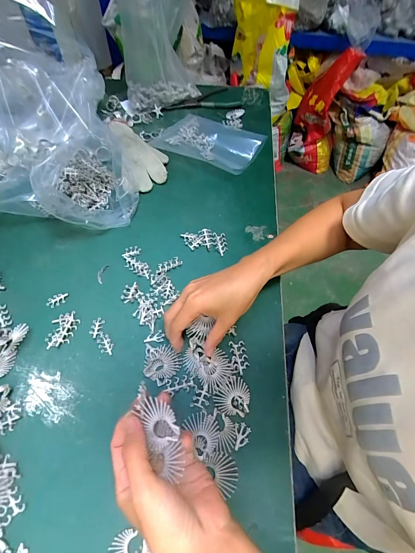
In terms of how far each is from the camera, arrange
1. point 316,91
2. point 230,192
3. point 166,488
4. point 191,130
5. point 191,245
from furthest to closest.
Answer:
1. point 316,91
2. point 191,130
3. point 230,192
4. point 191,245
5. point 166,488

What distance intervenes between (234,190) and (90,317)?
32.6 centimetres

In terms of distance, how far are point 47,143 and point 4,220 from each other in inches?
7.43

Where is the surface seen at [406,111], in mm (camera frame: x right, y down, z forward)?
(993, -824, 1367)

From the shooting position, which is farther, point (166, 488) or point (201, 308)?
point (201, 308)

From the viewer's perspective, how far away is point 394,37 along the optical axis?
1.35 m

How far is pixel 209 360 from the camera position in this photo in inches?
13.03

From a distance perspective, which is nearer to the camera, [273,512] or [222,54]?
[273,512]

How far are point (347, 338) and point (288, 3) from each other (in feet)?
4.95

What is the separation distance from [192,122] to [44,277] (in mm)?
443

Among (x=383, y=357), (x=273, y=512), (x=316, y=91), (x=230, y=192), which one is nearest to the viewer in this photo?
(x=383, y=357)

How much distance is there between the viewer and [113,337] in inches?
13.80

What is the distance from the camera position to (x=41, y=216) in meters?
0.44

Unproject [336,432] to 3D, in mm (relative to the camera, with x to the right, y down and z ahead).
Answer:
(136, 165, 290)

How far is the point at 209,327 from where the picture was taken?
1.103ft

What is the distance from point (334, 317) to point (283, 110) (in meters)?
1.44

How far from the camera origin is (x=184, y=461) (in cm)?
23.9

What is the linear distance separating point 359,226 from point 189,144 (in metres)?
0.38

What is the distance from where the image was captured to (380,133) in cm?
149.9

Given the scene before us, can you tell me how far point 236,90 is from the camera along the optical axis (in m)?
0.68

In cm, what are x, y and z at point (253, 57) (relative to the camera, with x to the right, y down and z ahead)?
(22.4, -107.1, 133.9)

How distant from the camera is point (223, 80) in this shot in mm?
1601

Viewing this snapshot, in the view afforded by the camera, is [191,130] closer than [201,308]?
No
